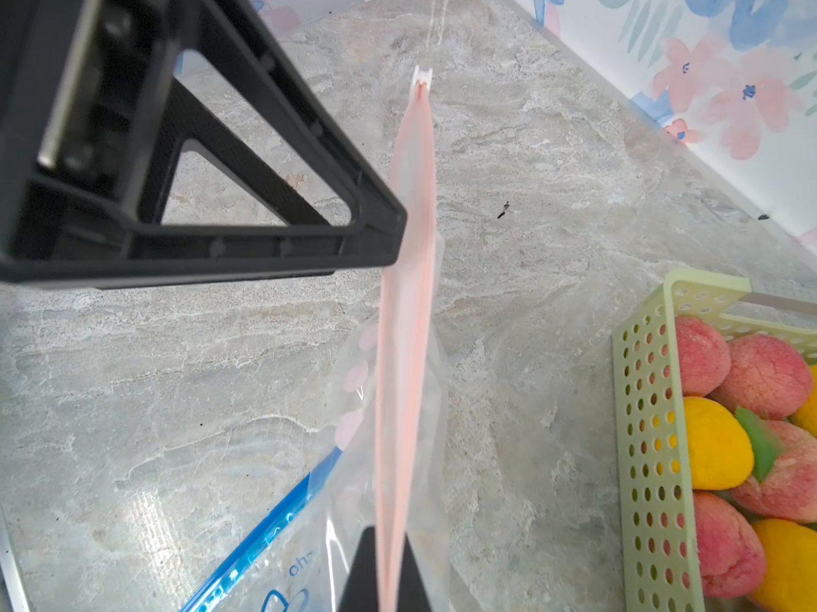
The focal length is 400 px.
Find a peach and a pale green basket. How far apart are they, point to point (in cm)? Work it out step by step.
Peach: pixel (803, 490), depth ≈ 26.4 cm
Pale green basket: pixel (654, 511), depth ≈ 26.6 cm
Gap across the image ≈ 10.0 cm
Depth gap = 26.6 - 26.4 = 0.2 cm
Distance = √(gap across the image² + depth gap²) = √(10.0² + 0.2²) = 10.0 cm
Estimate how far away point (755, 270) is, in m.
0.400
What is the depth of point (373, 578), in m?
0.076
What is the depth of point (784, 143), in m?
0.404
